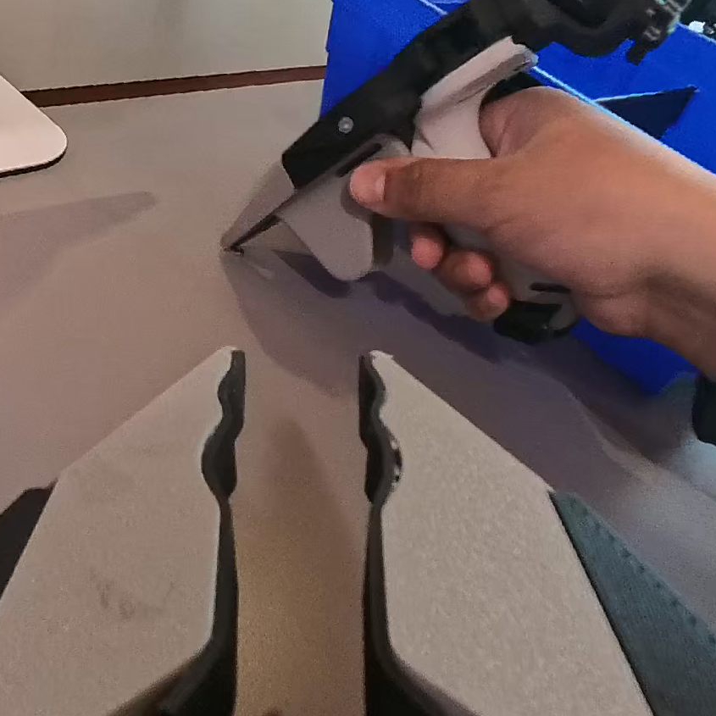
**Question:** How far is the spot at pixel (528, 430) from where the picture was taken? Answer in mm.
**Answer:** The spot at pixel (528, 430) sits about 302 mm away.

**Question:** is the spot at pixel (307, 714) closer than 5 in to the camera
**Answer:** no

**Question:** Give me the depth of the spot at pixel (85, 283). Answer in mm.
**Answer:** It's 292 mm away.

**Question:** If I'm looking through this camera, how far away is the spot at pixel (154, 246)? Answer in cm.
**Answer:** That's 32.6 cm.

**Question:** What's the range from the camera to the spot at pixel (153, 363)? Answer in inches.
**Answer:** The depth is 10.5 in.

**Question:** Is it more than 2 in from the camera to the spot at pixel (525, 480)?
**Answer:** yes

